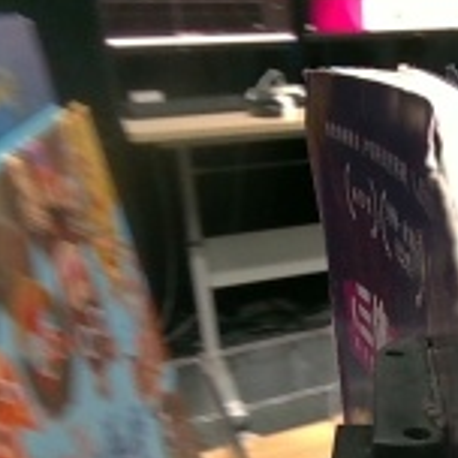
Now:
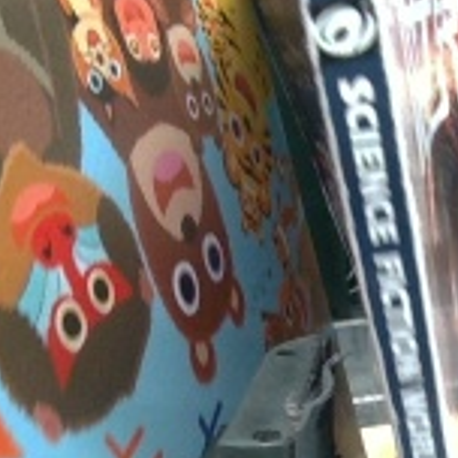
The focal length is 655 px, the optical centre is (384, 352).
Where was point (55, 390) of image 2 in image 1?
[46, 399]
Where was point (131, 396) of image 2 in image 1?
[74, 405]
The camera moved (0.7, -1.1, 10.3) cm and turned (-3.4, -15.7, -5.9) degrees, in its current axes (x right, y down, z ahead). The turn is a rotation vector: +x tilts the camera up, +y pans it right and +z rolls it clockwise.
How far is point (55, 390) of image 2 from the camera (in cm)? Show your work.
Match in image 1: (46, 399)
Lens distortion: small
Without the rotation = (46, 399) rotated by (3.4, 15.7, 5.9) degrees = (249, 334)
Disparity in x = 249 - 55 = 194 px
Pixels from centre = 249 - 384 = -135 px
Depth = (focal length * move right - pixels from centre * move ahead) / disparity = (655 * 0.7 - (-135) * 10.3) / 194 = (458.5 - (-1390.5)) / 194 = 1849 / 194 = 9.5 cm
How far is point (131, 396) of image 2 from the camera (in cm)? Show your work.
Match in image 1: (74, 405)
Lens distortion: small
Without the rotation = (74, 405) rotated by (3.4, 15.7, 5.9) degrees = (272, 342)
Disparity in x = 272 - 131 = 141 px
Pixels from centre = 272 - 384 = -112 px
Depth = (focal length * move right - pixels from centre * move ahead) / disparity = (655 * 0.7 - (-112) * 10.3) / 141 = (458.5 - (-1153.6)) / 141 = 1612.1 / 141 = 11.4 cm
